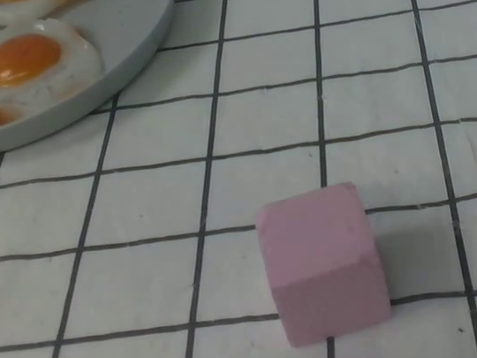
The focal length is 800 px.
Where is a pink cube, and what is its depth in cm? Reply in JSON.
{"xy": [314, 230], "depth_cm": 24.9}
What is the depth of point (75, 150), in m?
0.349
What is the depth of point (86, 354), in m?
0.275
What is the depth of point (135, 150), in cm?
34.3
